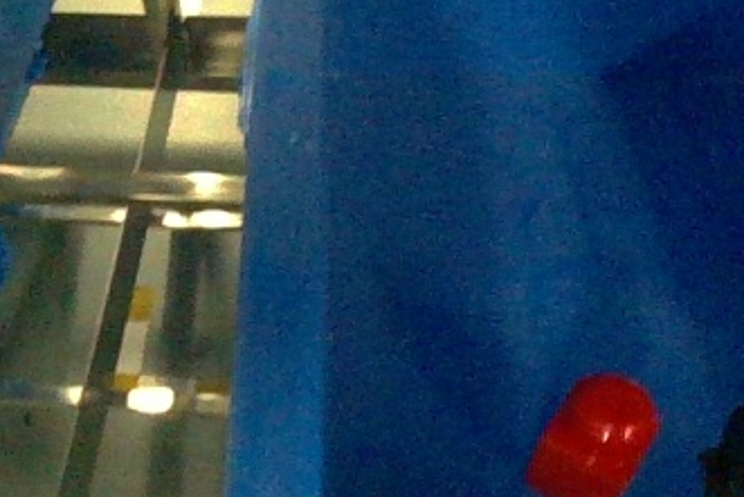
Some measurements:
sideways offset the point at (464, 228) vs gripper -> 0.083 meters to the right
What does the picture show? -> A shiny red object with a rounded end lies on a blue surface that looks like the inside of a bin, beside a reflective metal structure on the left.
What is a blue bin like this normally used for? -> Holding or storing items
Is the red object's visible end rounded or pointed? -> Rounded
